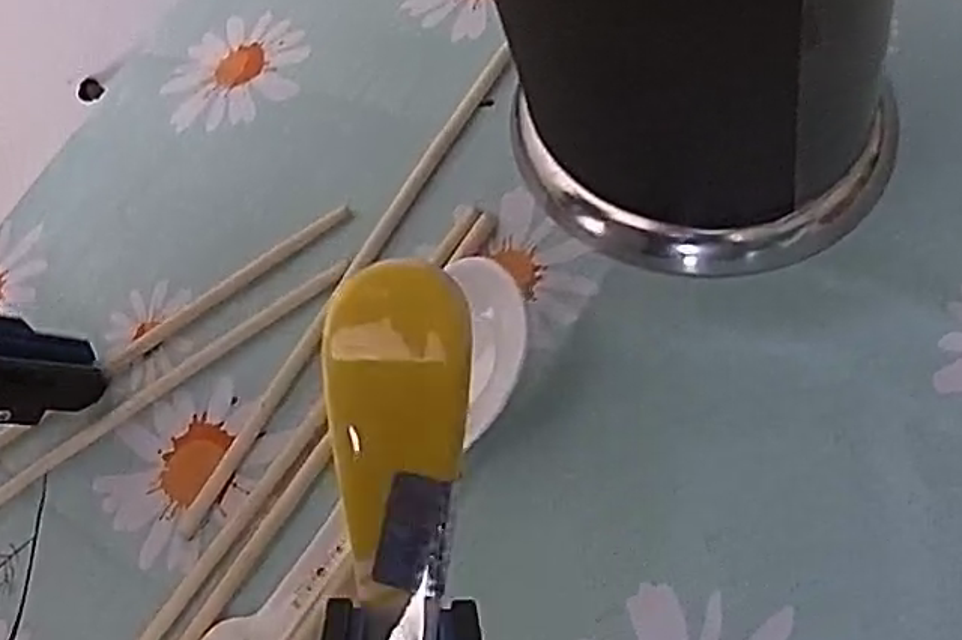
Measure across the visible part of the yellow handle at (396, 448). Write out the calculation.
Real size ≈ 4.0 cm
Edge pixels: (396, 262), (396, 585)
Size in pixels = 585 - 262 = 323 px
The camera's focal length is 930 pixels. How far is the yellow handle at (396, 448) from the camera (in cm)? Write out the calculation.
Distance = focal length * real size / size in pixels = 930 * 4.0 / 323 = 11.5 cm
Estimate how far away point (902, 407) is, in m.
0.208
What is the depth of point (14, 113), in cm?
144.1
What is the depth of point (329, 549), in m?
0.243
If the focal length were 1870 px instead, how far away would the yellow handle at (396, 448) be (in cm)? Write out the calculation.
Distance = focal length * real size / size in pixels = 1870 * 4.0 / 323 = 23.2 cm
